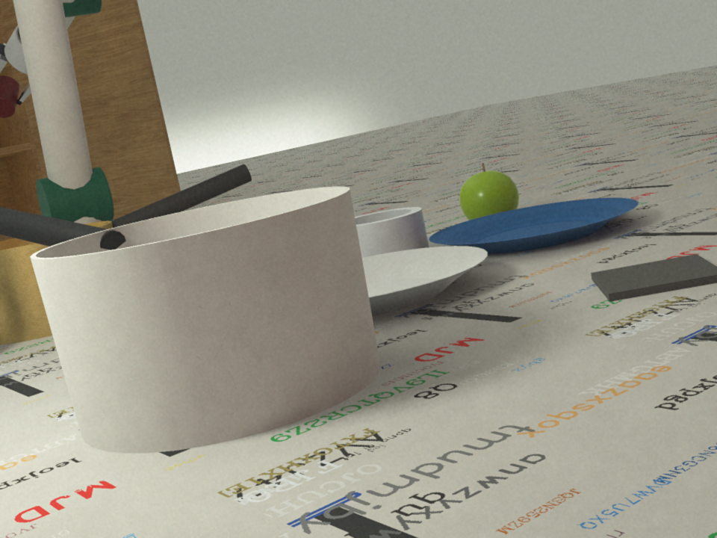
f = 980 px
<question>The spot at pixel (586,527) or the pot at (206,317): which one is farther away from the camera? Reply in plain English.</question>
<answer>Between the spot at pixel (586,527) and the pot at (206,317), the object deeper in the scene is the pot at (206,317).</answer>
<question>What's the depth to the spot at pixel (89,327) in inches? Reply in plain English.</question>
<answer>The range from the camera to the spot at pixel (89,327) is 21.4 inches.</answer>
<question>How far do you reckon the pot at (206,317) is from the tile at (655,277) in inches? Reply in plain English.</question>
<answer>The real-world distance between the pot at (206,317) and the tile at (655,277) is approximately 13.3 inches.</answer>
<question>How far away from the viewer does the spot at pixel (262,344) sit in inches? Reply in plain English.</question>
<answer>The distance from the camera to the spot at pixel (262,344) is 21.1 inches.</answer>
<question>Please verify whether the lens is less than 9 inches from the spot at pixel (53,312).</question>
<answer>no</answer>
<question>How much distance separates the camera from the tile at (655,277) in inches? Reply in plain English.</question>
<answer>The tile at (655,277) sits 27.4 inches from the camera.</answer>
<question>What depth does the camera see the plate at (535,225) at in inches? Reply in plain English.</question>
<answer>The distance from the camera to the plate at (535,225) is 41.4 inches.</answer>
